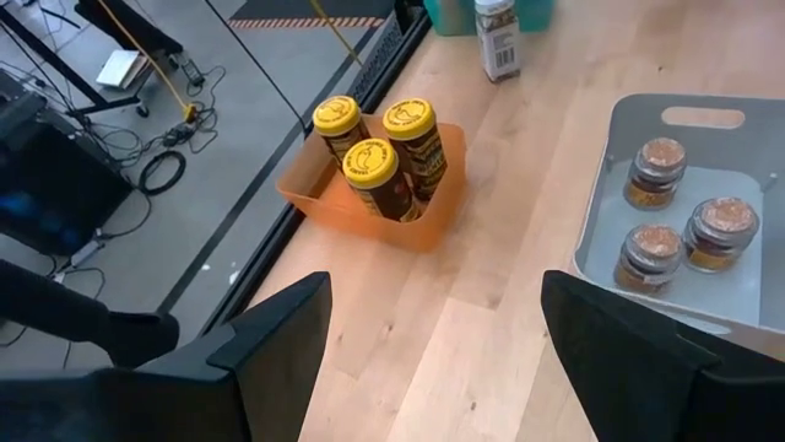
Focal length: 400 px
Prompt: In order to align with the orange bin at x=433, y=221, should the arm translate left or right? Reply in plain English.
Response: The lateral correction needed for the orange bin at x=433, y=221 is to the right.

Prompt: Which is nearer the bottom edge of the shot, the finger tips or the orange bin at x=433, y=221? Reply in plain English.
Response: The finger tips are closer to the bottom edge than the orange bin at x=433, y=221.

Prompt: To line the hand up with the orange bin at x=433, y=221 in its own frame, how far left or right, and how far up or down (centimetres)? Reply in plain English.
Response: To line the gripper up with the orange bin at x=433, y=221 in its own frame, it should move 2.5 centimetres right and 7.3 centimetres down.

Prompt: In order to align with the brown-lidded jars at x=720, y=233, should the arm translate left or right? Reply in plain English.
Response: The lateral correction needed for the brown-lidded jars at x=720, y=233 is to the right.

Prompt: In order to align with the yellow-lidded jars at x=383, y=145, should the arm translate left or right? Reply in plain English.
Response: The lateral correction needed for the yellow-lidded jars at x=383, y=145 is to the left.

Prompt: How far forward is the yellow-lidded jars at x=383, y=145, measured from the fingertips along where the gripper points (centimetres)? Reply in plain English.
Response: The along-axis distance from the fingertips to the yellow-lidded jars at x=383, y=145 works out to 26.2 centimetres.

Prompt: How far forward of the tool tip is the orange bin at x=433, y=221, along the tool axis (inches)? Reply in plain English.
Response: The remaining forward travel before the fingers are even with the orange bin at x=433, y=221 is 10.5 inches.

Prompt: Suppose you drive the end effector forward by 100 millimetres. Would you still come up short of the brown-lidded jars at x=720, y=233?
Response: Yes.

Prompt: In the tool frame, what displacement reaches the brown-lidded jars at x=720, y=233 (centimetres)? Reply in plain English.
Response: Measured from the fingertips in the tool frame, the brown-lidded jars at x=720, y=233 lies 22.2 centimetres right, 4.7 centimetres down and 16.8 centimetres forward.

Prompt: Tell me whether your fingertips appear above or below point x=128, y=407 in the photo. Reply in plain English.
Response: The fingertips appear above point x=128, y=407 in the photo.

